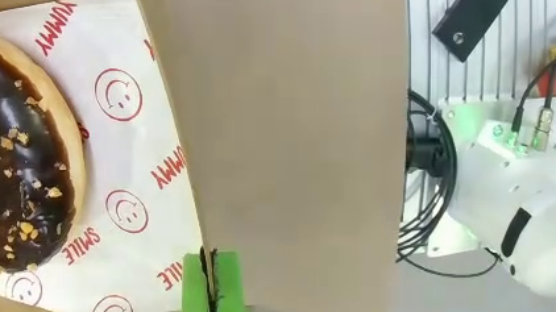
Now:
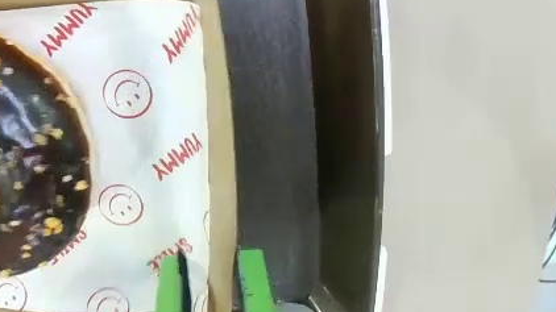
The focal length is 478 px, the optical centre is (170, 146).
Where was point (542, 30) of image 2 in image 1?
out of view
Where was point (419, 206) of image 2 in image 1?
[210, 146]
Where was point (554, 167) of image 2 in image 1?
[387, 121]
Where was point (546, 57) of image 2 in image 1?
out of view
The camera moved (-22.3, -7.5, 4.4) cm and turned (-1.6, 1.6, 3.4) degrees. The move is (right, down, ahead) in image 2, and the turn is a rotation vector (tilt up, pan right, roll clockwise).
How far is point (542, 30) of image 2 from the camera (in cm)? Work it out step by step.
Same point in image 1: out of view, so can't triangulate
Depth by eye ≈ 35.8 cm
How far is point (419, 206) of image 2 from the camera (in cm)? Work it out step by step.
Same point in image 1: (210, 146)
Lens distortion: too large to triangulate
Depth by eye ≈ 43.0 cm
